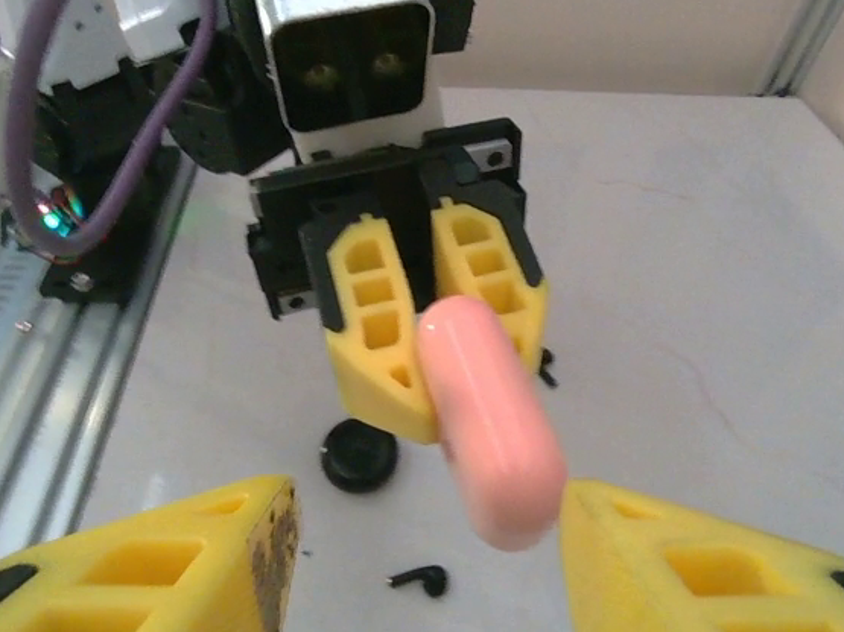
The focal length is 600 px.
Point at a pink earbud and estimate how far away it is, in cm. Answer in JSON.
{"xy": [502, 450], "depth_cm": 12.8}
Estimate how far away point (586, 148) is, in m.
0.636
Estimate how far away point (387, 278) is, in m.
0.168
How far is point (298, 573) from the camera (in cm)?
33.1
